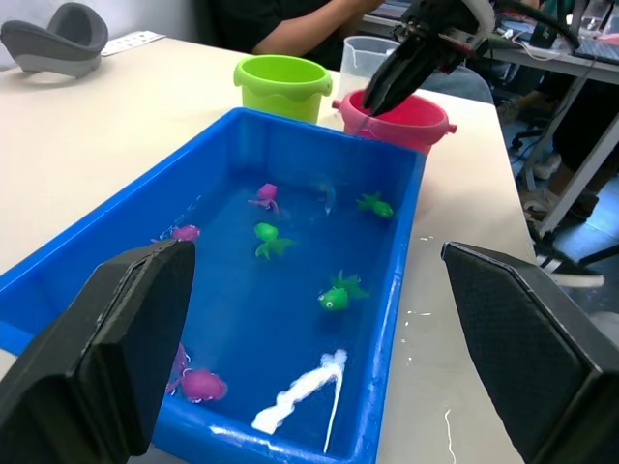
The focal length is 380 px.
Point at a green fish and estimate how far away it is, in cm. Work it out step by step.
Pixel: (265, 232)
Edges: (255, 234), (282, 254)
Span in pixels = sqrt((282 - 255)^2 + (254 - 234)^2) = 34 px
Actual span ≈ 3.0 cm
Depth = focal length * actual span / span in pixels = 380 * 3.0 / 34 = 33.5 cm
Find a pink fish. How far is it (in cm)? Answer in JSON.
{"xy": [267, 192], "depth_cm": 38.0}
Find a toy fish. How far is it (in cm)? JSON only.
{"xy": [334, 300], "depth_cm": 26.9}
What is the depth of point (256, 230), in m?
0.335
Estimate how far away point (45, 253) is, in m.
0.209
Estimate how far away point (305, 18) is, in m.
0.905
